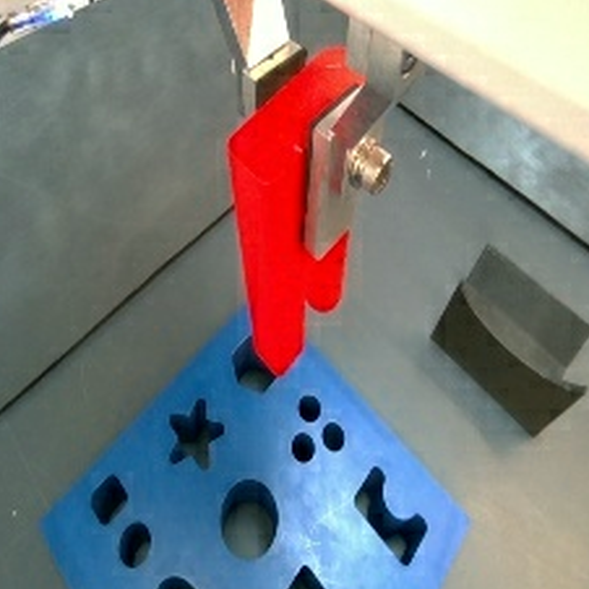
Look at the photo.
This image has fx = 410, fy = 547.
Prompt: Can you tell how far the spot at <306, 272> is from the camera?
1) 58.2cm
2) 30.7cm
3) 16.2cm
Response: 3

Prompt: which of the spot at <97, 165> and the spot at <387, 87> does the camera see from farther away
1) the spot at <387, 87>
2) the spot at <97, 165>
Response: 2

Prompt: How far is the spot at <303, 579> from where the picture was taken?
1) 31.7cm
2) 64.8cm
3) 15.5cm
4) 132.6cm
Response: 1

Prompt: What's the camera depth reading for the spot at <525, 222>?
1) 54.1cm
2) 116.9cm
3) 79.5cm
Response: 1

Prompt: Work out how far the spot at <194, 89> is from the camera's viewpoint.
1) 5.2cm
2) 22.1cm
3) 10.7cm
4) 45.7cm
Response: 4

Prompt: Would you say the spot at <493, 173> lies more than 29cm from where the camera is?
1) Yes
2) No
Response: 1

